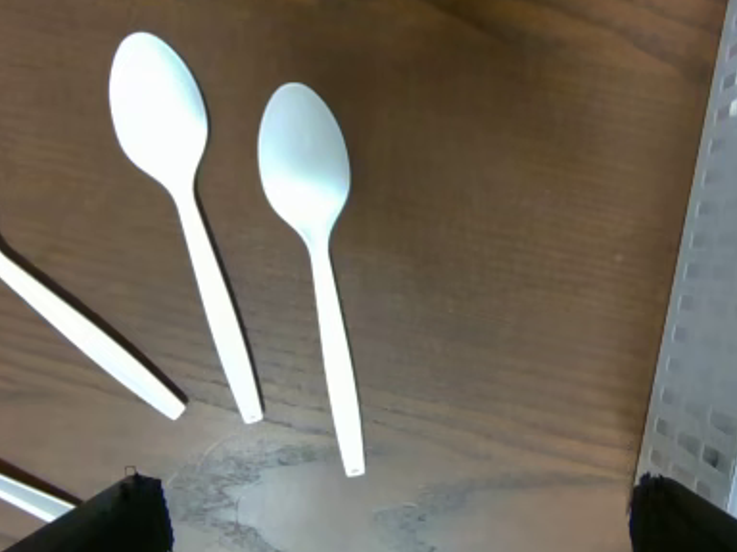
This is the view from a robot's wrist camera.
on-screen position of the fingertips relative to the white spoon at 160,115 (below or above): Below.
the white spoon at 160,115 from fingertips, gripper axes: Left: 9.6 centimetres; up: 2.4 centimetres; forward: 19.4 centimetres.
